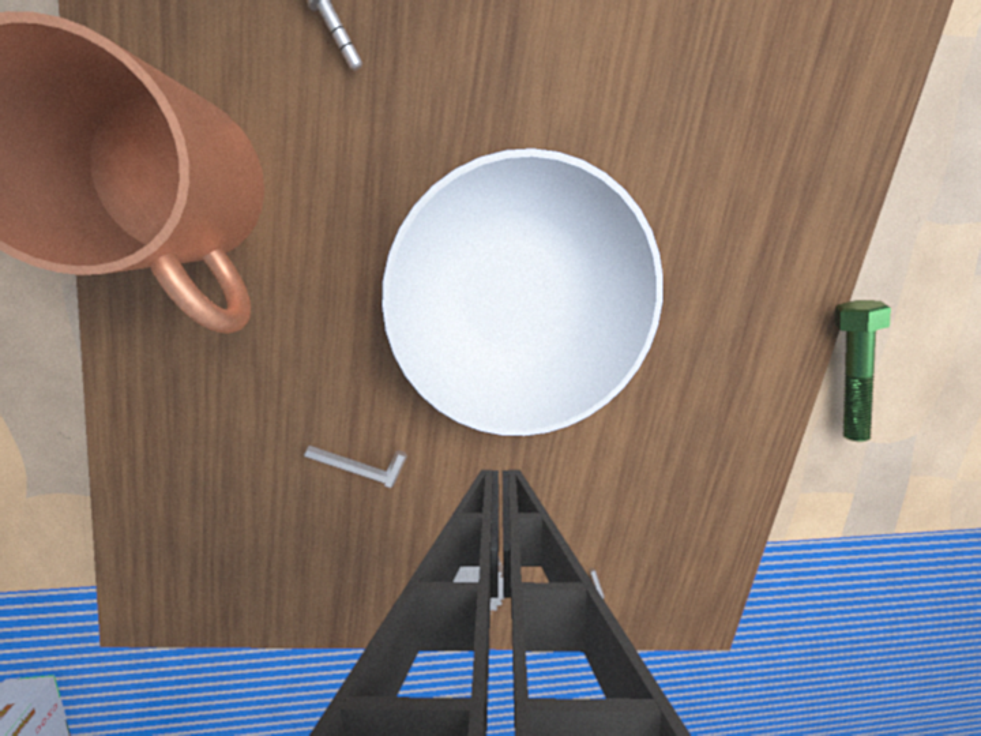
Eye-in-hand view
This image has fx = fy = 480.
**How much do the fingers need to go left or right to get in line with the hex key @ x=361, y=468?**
left by 84mm

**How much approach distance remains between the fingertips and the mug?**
111mm

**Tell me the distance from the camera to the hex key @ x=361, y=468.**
288mm

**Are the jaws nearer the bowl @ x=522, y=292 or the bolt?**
the bowl

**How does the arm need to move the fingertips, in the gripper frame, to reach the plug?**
left by 77mm, up by 166mm and forward by 124mm

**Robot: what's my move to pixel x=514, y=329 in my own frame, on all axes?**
right by 8mm, up by 22mm and forward by 142mm

